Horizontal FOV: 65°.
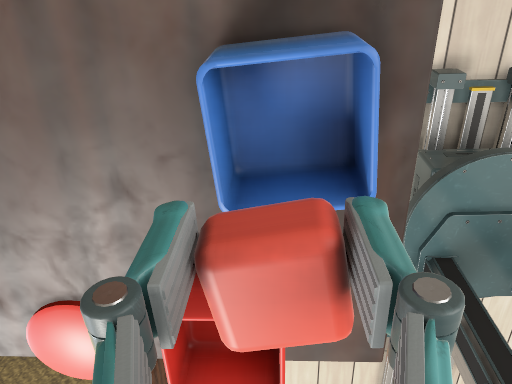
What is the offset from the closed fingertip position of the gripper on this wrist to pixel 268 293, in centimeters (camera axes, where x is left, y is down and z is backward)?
(0.1, 1.4, 0.4)

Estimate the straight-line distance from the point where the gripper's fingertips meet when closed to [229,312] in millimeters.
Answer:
25

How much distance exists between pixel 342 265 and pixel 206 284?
0.044 m

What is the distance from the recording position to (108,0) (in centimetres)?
23.5

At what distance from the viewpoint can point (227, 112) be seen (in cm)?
25.8

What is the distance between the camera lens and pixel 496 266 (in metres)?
1.047

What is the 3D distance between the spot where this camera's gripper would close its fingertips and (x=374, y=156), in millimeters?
106

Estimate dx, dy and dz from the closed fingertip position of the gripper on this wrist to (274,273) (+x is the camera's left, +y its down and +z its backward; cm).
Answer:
(-0.1, 0.7, 0.8)

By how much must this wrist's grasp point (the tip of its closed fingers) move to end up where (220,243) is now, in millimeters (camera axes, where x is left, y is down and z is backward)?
(16, -3, 6)

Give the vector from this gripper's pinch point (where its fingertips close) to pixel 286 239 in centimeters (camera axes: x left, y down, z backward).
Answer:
(-0.5, -0.4, 1.0)

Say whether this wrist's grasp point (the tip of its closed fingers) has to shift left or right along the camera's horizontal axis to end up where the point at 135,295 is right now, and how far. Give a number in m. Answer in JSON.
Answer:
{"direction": "left", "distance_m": 0.034}

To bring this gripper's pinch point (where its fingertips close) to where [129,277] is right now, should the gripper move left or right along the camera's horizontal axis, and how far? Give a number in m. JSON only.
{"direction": "left", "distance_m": 0.038}

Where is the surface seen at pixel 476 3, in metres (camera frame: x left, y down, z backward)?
(-0.541, -0.462, -0.992)

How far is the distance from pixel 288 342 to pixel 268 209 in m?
0.047

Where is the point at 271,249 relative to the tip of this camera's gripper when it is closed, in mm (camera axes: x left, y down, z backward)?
(0, -1, 10)

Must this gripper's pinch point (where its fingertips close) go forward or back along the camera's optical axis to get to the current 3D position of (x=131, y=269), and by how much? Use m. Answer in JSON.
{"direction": "back", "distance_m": 0.024}

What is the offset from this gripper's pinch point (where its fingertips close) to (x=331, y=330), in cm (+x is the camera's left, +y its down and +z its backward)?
(-2.1, 2.8, -0.3)

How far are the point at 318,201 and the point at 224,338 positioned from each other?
0.059 meters

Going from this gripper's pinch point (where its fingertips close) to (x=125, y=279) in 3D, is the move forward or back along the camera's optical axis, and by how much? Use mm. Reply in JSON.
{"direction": "back", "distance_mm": 30}

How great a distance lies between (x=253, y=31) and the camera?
240mm
